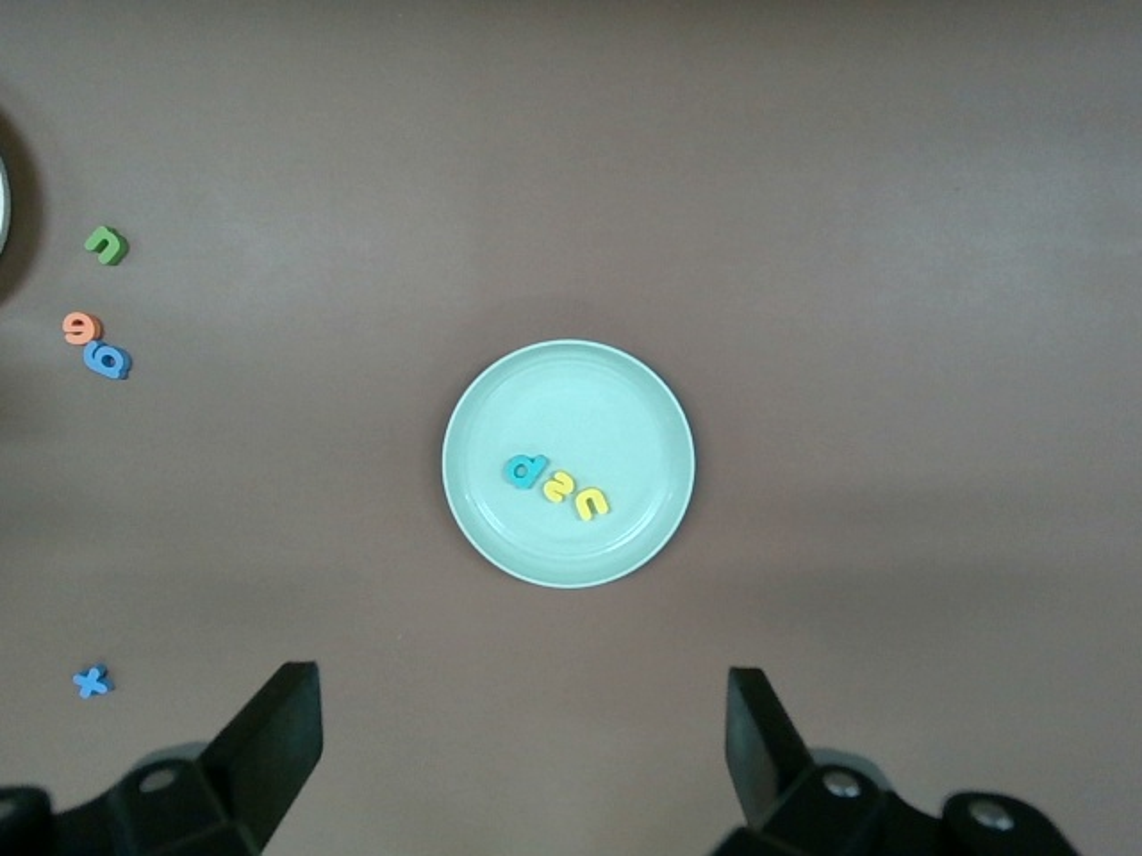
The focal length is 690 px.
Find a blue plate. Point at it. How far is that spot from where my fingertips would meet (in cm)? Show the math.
Where the fingertips would meet: pixel (530, 681), depth ≈ 16.4 cm
Blue plate: pixel (568, 402), depth ≈ 55.5 cm
Forward = object depth - fingertip depth = 55.5 - 16.4 = 39.1 cm
Right of the fingertips ≈ 0.5 cm
Down from the fingertips ≈ -8.3 cm
Distance = sqrt(forward^2 + right^2 + down^2) = sqrt(39.1^2 + 0.5^2 + (-8.3)^2) = 40.0 cm
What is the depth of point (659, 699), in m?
0.59
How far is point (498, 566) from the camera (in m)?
0.56
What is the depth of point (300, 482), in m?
0.58
